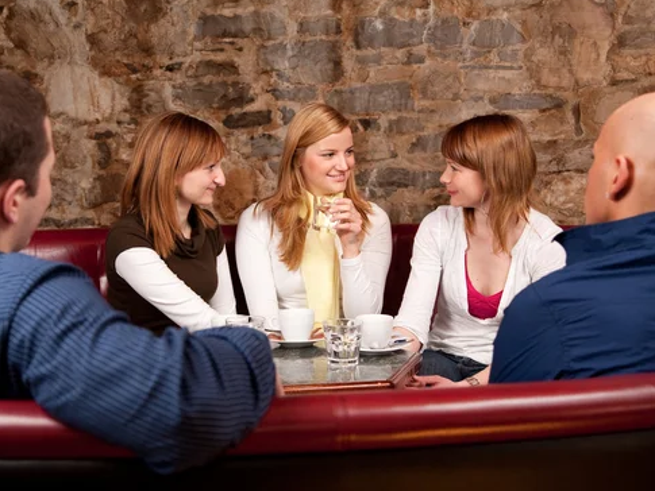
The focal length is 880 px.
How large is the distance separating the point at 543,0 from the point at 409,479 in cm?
349

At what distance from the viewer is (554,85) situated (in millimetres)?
4322

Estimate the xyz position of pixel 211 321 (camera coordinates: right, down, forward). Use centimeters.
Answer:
(-39, 26, 298)

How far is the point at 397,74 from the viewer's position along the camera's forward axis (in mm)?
4425

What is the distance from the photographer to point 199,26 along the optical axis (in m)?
4.52

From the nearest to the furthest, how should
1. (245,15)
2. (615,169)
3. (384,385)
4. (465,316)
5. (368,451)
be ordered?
(368,451) < (615,169) < (384,385) < (465,316) < (245,15)

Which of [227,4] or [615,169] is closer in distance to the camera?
[615,169]

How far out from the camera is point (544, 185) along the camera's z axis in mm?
4401

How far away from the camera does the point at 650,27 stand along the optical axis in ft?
13.9

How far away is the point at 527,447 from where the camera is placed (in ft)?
4.24

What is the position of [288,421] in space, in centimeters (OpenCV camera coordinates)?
(-6, 25, 124)

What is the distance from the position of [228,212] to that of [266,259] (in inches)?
50.9

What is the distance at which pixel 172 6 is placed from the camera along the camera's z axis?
178 inches

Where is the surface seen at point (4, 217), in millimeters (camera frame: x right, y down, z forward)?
(-500, -43, 1355)

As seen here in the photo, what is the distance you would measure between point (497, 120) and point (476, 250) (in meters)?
0.48

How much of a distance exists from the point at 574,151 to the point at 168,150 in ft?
7.05

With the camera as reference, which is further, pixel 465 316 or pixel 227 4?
pixel 227 4

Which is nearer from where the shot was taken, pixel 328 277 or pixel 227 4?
pixel 328 277

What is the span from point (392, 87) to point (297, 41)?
536mm

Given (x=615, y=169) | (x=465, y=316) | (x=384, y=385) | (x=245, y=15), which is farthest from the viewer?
(x=245, y=15)

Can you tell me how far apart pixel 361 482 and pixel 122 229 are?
6.79 ft

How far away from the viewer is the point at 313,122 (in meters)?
3.42

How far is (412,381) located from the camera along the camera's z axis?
2.61 meters
